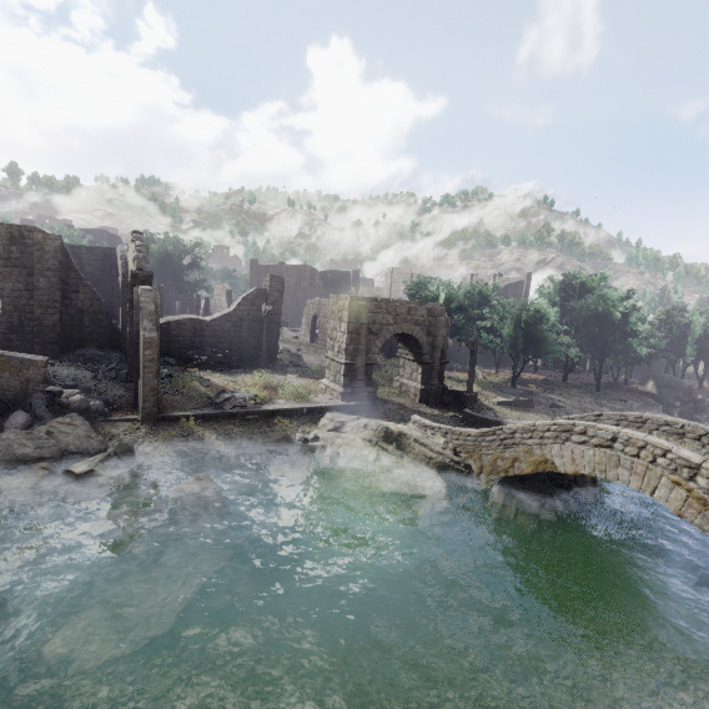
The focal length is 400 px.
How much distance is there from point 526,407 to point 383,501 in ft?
63.4

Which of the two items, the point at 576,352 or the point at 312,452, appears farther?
the point at 576,352

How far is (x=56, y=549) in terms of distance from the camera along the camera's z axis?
447 inches

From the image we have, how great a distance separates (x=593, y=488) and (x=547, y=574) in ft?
20.2

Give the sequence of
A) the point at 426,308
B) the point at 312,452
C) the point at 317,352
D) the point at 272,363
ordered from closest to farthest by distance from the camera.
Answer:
1. the point at 312,452
2. the point at 426,308
3. the point at 272,363
4. the point at 317,352

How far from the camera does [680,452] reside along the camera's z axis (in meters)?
11.0

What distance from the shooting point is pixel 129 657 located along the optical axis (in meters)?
8.86

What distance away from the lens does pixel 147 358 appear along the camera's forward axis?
16.8 metres

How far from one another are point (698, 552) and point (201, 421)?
2096 cm

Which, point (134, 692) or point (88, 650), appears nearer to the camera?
point (134, 692)

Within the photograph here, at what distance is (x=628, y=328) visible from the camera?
140 ft

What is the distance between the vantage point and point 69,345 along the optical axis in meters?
24.6

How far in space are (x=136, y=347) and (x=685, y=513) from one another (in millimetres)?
20329

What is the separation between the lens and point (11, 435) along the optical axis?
13.5 meters

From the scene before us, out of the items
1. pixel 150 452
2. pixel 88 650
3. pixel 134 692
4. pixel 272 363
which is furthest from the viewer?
pixel 272 363

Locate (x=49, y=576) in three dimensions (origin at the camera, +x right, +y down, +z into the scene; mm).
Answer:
(-8048, 5841, 10604)

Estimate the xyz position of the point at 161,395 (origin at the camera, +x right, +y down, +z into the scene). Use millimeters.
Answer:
(-9569, 2012, 19838)

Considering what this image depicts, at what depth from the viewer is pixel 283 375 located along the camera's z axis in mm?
27926

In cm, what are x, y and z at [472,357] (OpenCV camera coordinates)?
(739, 20, 2504)

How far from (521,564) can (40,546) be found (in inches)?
574

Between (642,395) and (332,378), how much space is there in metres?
42.9

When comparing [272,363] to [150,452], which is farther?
[272,363]

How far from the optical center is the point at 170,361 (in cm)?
2633
